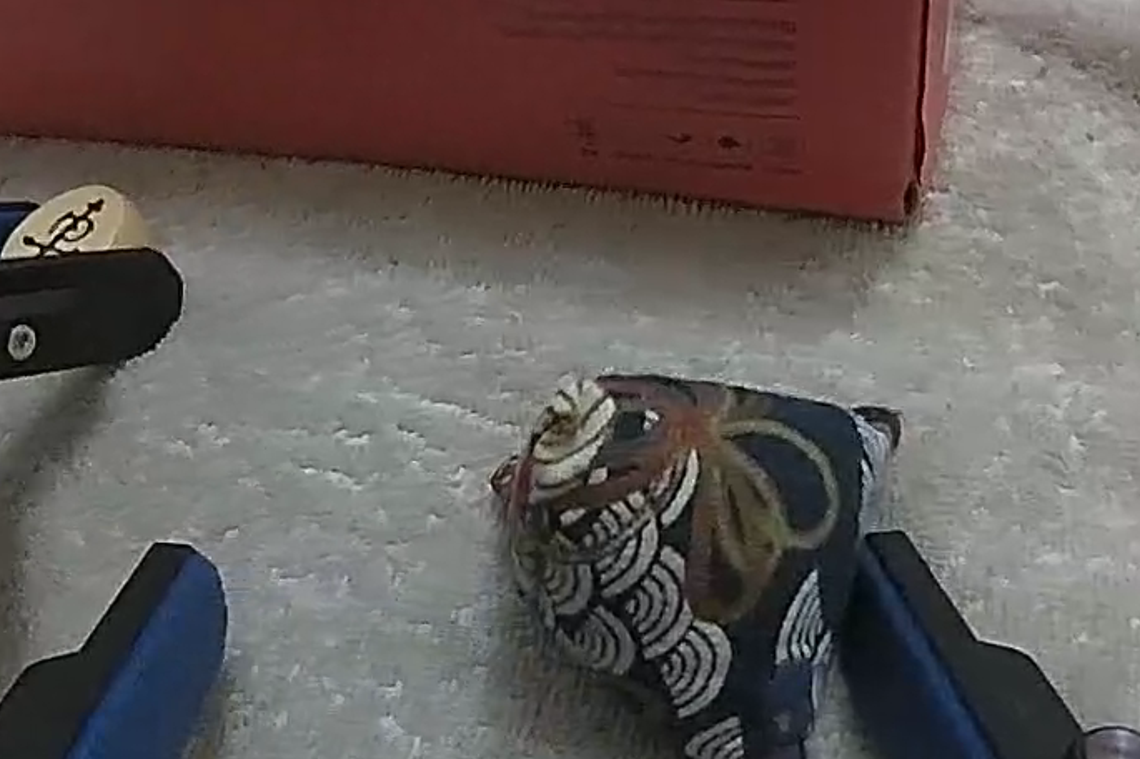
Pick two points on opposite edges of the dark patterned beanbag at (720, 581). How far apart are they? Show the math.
Actual size: about 3.7 cm
Endpoints: (506, 520), (842, 617)
Size in pixels = sqrt((842 - 506)^2 + (617 - 520)^2) = 350 px
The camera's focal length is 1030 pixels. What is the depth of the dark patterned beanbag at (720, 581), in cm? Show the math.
Depth = focal length * actual size / size in pixels = 1030 * 3.7 / 350 = 10.9 cm
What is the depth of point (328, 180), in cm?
18.7
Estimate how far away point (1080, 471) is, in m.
0.118
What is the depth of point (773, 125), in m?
0.146
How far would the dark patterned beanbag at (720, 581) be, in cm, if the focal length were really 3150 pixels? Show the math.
Depth = focal length * actual size / size in pixels = 3150 * 3.7 / 350 = 33.3 cm
